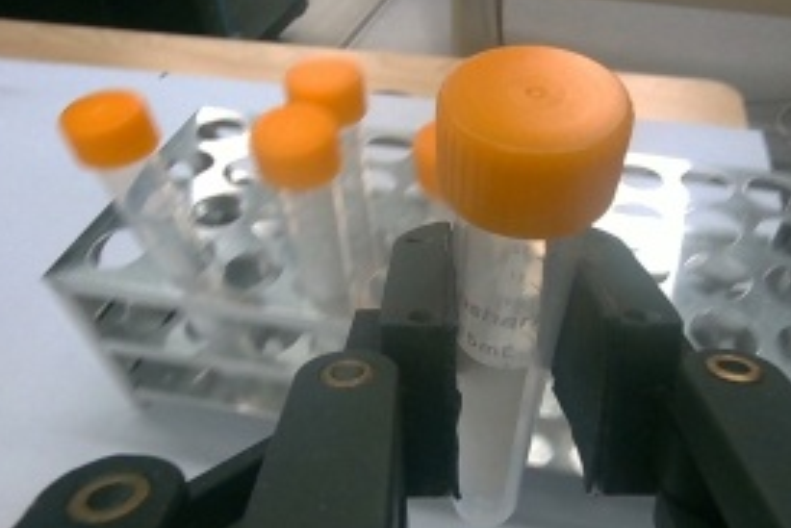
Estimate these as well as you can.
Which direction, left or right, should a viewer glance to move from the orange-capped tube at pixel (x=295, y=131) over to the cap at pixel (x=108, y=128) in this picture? Left.
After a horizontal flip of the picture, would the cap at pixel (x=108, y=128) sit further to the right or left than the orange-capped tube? Right.
